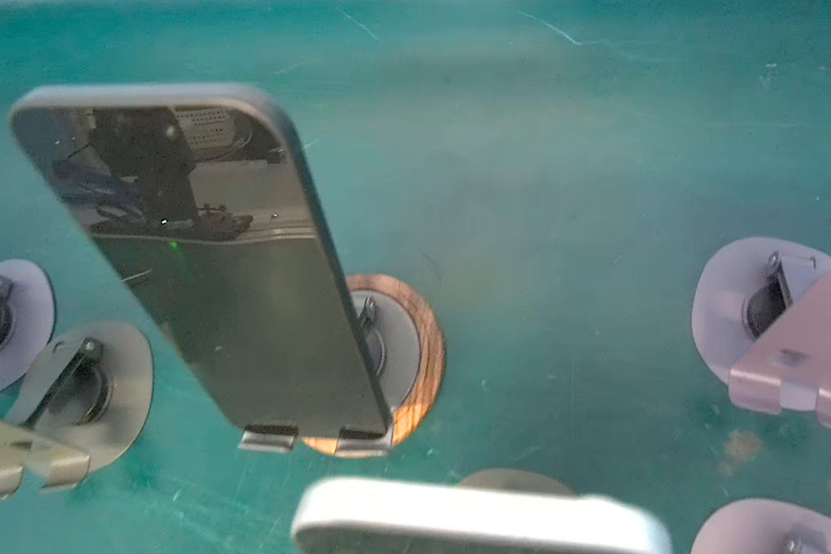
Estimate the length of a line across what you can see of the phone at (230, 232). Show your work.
Real size ≈ 14.1 cm
Edges: (117, 85), (384, 432)
Size in the image = sqrt((384 - 117)^2 + (432 - 85)^2) = 438 px
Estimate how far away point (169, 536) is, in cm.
25.7
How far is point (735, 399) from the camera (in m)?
0.218
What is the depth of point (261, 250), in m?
0.143
